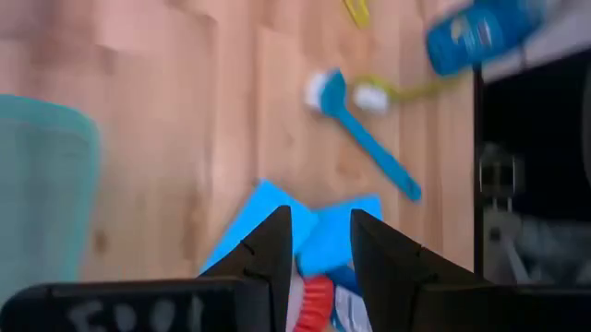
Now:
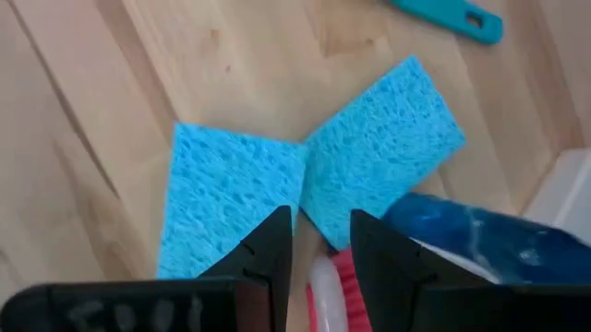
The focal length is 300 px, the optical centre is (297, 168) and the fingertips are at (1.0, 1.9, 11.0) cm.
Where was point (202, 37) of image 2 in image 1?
[286, 138]
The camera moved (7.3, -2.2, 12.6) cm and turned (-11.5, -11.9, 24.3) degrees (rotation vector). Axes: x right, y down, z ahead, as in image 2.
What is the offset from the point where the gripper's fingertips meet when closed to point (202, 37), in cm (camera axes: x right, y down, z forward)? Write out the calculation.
Match in image 1: (286, 138)
Lens distortion: small
Corrected for the turn = (286, 138) rotated by (11.5, 11.9, -24.3) degrees = (323, 70)
Disparity in x = 323 - 202 = 121 px
Pixels from centre = 323 - 297 = 26 px
Depth = (focal length * move right - pixels from centre * move ahead) / disparity = (300 * 7.3 - 26 * 12.6) / 121 = (2190 - 327.6) / 121 = 1862.4 / 121 = 15.4 cm
Right of the camera = (x - centre x) * depth / focal length = (202 - 297) * 15.4 / 300 = -4.9 cm
Down from the camera = (y - centre y) * depth / focal length = (37 - 168) * 15.4 / 300 = -6.7 cm
From the fingertips = (right, down, depth) - fingertips = (-4.9, -6.7, 15.4) - (1.0, 1.9, 11.0) = (-5.9, -8.6, 4.4) cm
If I closed now, would that point be between the fingertips? no
